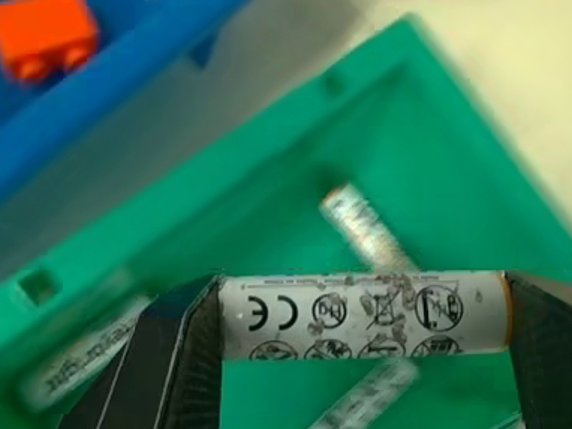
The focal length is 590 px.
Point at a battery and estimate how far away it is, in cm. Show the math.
Position in the image: (360, 315)
Edges: (222, 319), (510, 311)
Apparent size = √((510 - 222)² + (319 - 311)²) = 288 px
Physical size ≈ 4.8 cm
Distance from the camera = focal length · physical size / apparent size = 590 · 4.8 / 288 = 9.8 cm
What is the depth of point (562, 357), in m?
0.08
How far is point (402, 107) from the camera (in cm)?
17.9
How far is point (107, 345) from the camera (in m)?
0.19
